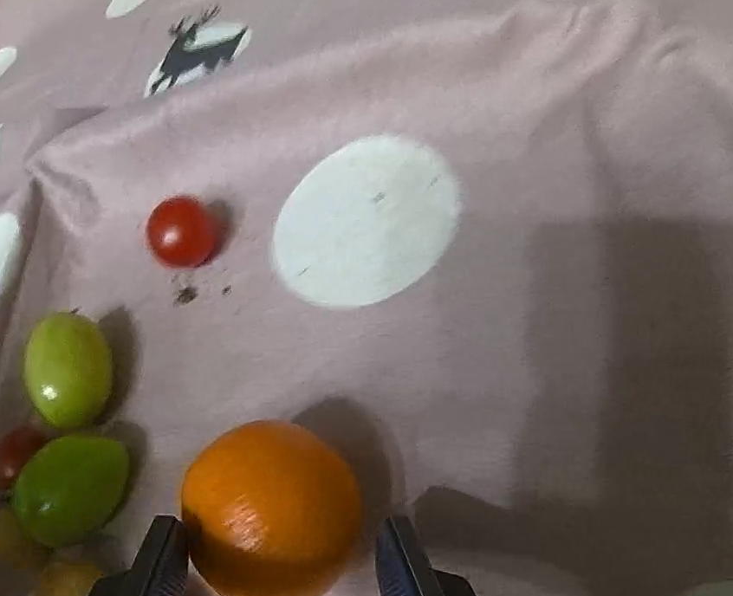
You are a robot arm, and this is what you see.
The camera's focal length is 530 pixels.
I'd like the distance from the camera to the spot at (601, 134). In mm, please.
around 142 millimetres

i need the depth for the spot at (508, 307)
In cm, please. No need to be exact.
around 15 centimetres

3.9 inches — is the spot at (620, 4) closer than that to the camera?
no

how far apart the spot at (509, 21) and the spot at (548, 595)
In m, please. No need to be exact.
around 0.18 metres

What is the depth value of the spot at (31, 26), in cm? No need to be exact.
around 41 centimetres

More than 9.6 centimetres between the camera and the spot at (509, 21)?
yes

